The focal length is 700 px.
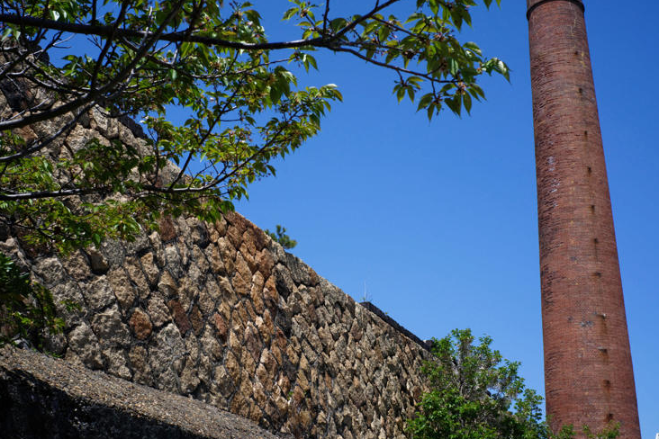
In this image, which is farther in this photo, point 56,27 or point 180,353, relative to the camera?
point 180,353

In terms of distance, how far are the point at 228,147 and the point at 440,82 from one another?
203 cm

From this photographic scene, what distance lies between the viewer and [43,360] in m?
4.90

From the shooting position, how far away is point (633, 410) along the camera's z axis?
16.5 meters

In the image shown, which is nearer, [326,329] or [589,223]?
[326,329]

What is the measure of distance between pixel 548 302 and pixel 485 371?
4.89 metres

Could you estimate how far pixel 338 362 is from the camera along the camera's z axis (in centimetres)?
1061

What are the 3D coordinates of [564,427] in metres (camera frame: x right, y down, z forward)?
(4.56, 4.06, 13.91)

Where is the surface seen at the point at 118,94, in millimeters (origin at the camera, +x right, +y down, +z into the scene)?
(-961, -568, 3174)

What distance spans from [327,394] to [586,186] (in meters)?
10.7

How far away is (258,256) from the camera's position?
904 centimetres

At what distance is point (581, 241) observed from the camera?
1746cm

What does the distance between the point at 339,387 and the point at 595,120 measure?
11.9 metres

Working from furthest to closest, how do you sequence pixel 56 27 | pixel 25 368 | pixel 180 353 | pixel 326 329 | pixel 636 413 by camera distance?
pixel 636 413, pixel 326 329, pixel 180 353, pixel 25 368, pixel 56 27

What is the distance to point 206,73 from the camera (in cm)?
450

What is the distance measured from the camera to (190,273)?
7537 millimetres

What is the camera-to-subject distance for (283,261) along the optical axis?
380 inches

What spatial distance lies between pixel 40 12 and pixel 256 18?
4.10ft

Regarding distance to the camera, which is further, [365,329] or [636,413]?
[636,413]

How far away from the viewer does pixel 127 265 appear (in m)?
6.59

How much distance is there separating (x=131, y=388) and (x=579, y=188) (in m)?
14.7

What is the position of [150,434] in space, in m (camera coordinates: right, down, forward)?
(-1.09, 1.31, 4.30)

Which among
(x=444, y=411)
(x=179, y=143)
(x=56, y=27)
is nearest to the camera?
(x=56, y=27)
